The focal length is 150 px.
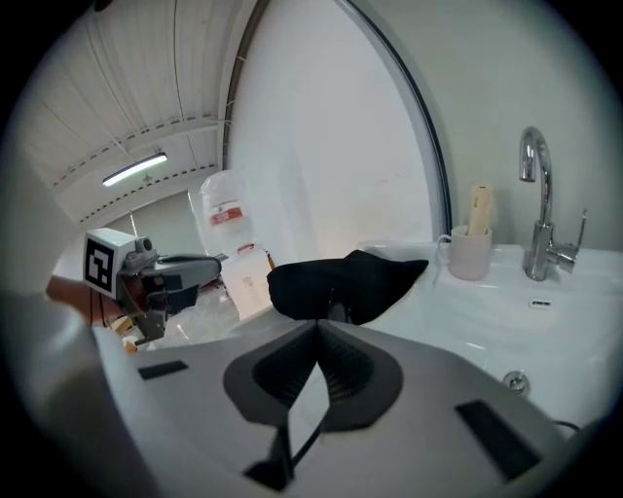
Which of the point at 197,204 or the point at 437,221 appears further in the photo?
the point at 197,204

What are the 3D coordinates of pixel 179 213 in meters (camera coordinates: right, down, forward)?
(-3.174, -0.785, 2.694)

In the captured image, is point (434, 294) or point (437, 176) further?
point (437, 176)

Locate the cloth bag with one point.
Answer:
(347, 284)

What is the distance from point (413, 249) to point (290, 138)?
0.776m

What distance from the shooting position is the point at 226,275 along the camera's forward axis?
0.716 metres

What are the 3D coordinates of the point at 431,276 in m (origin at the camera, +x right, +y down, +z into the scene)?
(0.270, 0.069, 0.285)

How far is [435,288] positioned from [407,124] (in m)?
0.396

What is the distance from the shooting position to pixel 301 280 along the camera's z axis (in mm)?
302

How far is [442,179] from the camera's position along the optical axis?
32.6 cm

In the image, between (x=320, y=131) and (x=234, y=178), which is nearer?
(x=320, y=131)

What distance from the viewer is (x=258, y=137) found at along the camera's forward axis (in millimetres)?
1009

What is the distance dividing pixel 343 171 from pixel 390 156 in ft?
0.622

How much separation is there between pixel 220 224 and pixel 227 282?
1.053 feet

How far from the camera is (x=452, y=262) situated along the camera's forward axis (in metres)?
0.246

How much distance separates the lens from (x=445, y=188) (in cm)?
33.2

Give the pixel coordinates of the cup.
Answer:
[469, 250]

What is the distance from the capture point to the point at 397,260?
39.7cm

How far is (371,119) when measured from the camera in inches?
13.08
